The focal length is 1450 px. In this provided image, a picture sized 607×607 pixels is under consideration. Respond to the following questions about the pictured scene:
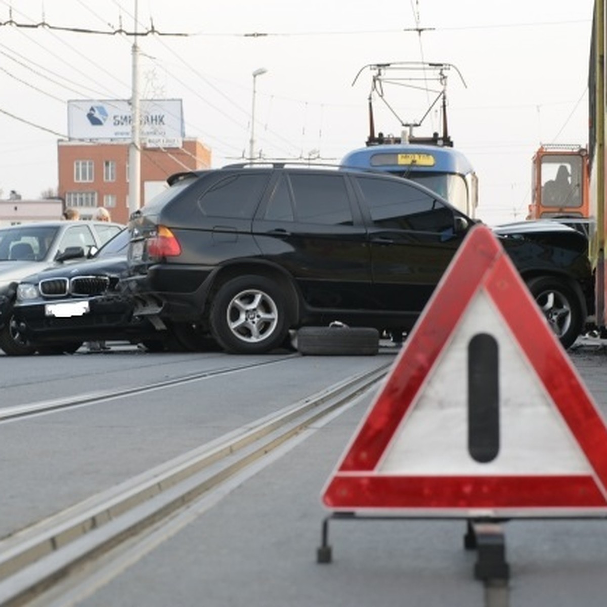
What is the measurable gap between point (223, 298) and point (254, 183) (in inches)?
51.1

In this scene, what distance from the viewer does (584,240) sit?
15.2m

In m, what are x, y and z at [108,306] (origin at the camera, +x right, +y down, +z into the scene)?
(-1.98, 0.03, 14.69)

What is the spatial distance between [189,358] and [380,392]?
1002cm

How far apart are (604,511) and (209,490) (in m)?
1.92

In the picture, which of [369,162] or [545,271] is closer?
[545,271]

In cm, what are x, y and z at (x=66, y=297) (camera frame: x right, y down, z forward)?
(-242, -6, 1478)

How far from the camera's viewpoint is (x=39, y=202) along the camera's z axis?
181 ft

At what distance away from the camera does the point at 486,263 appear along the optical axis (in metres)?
4.09

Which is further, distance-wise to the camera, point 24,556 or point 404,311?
point 404,311

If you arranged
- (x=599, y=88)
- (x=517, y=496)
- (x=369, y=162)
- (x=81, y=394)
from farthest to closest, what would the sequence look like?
(x=369, y=162), (x=599, y=88), (x=81, y=394), (x=517, y=496)

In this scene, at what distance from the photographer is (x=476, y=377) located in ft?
13.3

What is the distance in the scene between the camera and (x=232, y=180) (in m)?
14.7

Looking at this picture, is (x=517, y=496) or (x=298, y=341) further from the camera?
(x=298, y=341)

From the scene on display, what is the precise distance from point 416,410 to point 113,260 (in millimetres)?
11666

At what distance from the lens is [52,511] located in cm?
484

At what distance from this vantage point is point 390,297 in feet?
47.7

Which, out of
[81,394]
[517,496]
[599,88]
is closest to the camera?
[517,496]

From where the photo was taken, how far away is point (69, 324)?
14.7 meters

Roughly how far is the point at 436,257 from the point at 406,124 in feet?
45.5

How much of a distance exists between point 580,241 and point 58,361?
5585 millimetres

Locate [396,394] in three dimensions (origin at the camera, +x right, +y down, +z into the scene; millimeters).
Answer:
(260, 254, 4059)

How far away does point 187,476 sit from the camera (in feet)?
18.9
